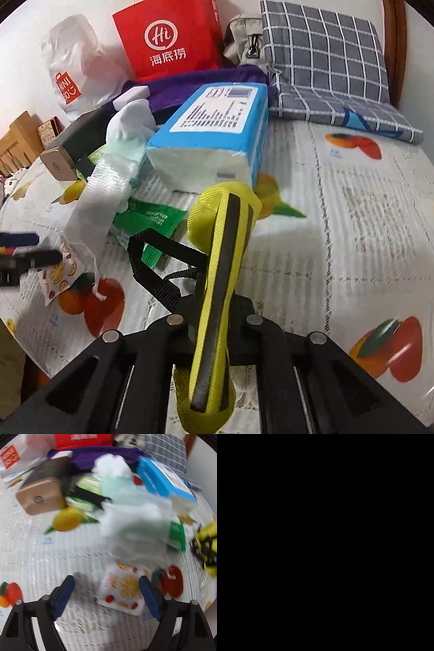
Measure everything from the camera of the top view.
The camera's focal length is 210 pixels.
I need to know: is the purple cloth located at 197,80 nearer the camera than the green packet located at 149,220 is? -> No.
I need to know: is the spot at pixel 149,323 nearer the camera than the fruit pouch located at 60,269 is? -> Yes.
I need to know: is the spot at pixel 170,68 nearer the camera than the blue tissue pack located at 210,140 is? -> No.
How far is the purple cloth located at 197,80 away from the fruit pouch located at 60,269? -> 18.2 in.
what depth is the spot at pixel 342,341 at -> 3.8 in.
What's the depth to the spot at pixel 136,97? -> 15.0 in.
